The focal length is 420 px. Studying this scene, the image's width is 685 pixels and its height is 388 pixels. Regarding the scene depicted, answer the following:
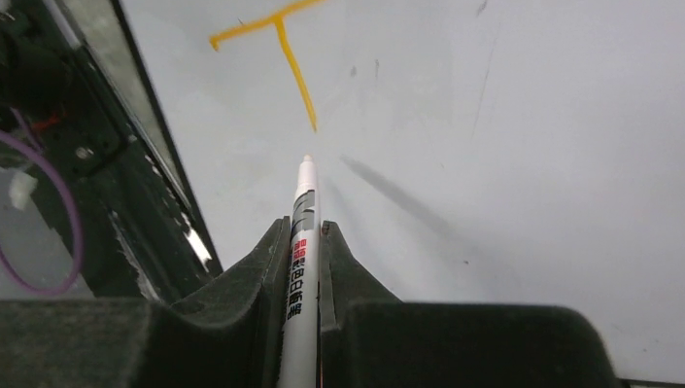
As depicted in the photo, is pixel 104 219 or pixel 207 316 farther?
pixel 104 219

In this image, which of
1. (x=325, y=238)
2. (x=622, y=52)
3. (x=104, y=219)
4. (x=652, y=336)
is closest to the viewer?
(x=325, y=238)

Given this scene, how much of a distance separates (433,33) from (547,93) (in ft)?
0.18

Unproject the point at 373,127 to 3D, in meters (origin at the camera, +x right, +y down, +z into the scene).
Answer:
(0.015, -0.032, 0.202)

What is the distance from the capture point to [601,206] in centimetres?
21.5

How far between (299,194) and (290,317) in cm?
6.2

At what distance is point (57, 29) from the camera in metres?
0.39

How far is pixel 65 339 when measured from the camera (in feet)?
0.10

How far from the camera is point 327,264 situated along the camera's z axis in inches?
3.98

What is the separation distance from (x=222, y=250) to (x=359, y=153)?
0.12 metres

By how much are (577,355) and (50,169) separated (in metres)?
0.38

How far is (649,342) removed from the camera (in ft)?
0.92

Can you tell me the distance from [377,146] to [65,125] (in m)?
0.33

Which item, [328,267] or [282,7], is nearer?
[328,267]

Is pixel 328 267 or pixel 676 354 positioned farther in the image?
pixel 676 354

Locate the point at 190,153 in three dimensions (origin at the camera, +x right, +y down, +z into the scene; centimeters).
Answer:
(-8.3, -2.2, 22.5)

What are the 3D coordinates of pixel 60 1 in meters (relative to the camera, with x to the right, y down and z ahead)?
(-0.282, -0.192, 0.397)

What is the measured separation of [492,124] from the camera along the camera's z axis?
19.3 cm

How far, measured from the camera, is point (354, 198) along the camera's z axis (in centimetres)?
23.4

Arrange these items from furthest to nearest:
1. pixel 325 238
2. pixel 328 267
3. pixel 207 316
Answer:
pixel 325 238 → pixel 328 267 → pixel 207 316

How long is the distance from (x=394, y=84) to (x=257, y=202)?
107mm

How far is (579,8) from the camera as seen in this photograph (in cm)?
15.8

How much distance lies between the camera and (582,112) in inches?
7.21
